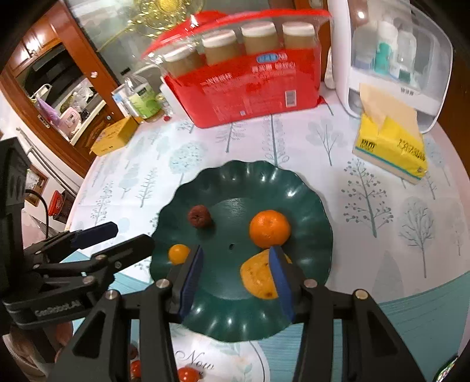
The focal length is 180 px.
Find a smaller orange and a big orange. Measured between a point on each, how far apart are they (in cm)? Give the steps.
Smaller orange: at (178, 252), depth ≈ 21.0 cm
Big orange: at (270, 228), depth ≈ 18.7 cm
Gap across the image ≈ 11.3 cm
Depth gap = 21.0 − 18.7 = 2.3 cm
Total distance = √(gap across the image² + depth gap²) = √(11.3² + 2.3²) = 11.5 cm
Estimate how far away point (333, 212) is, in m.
0.213
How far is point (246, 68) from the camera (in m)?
0.229
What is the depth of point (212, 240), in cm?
23.5
